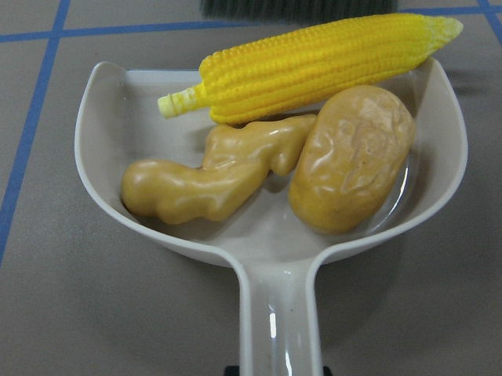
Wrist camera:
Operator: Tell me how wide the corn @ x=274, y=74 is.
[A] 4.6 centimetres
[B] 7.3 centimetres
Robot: A
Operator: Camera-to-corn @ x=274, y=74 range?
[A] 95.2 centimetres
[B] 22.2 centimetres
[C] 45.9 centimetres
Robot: B
